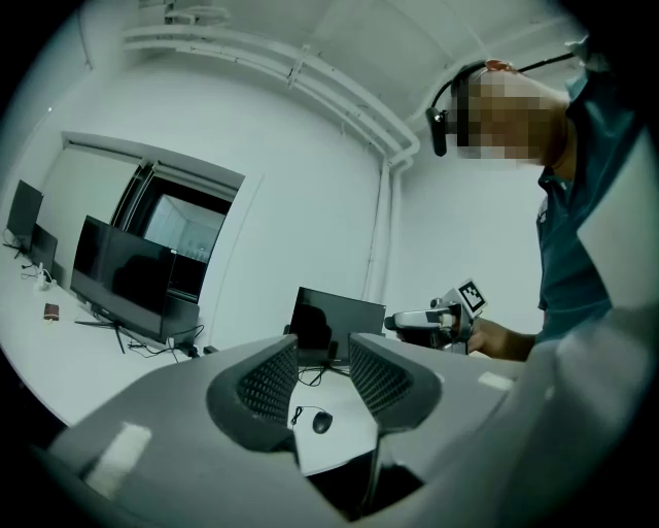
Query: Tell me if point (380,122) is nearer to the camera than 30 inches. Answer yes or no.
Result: No.
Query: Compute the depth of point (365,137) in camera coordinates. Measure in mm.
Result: About 1324 millimeters.
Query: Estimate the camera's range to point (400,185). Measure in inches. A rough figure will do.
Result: About 60 inches.
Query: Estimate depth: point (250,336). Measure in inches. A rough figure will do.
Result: About 30 inches.
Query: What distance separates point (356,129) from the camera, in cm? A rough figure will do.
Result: About 125 centimeters.
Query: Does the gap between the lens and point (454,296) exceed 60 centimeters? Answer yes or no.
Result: No.
